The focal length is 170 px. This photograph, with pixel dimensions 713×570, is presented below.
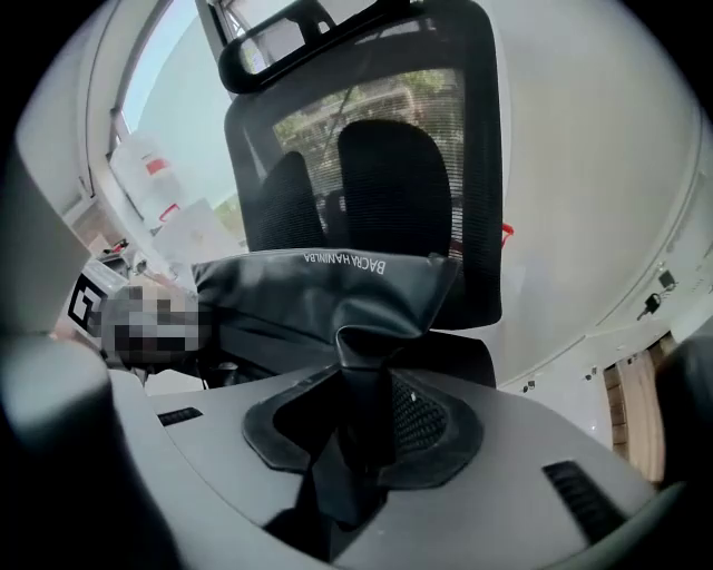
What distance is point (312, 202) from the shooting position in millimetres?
234

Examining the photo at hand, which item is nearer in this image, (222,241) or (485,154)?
(485,154)

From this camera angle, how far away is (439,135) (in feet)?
0.49

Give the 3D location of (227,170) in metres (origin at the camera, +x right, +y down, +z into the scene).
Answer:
(-0.851, -0.725, 0.778)

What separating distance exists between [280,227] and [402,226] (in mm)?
209

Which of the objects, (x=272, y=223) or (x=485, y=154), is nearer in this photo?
(x=485, y=154)

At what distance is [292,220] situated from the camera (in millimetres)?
257

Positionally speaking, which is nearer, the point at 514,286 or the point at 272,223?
the point at 272,223

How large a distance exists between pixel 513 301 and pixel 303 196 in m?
0.56

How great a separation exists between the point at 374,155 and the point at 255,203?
246 mm

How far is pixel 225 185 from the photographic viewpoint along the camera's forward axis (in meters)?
0.86

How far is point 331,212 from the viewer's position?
22.6cm

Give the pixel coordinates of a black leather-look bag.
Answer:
[322,295]

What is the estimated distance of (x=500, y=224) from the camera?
153 millimetres

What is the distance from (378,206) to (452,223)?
9.2cm

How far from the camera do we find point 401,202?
0.19 m

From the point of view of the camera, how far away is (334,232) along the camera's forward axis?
9.14 inches

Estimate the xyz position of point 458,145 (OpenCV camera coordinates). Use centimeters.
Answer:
(11.3, -16.4, 14.7)
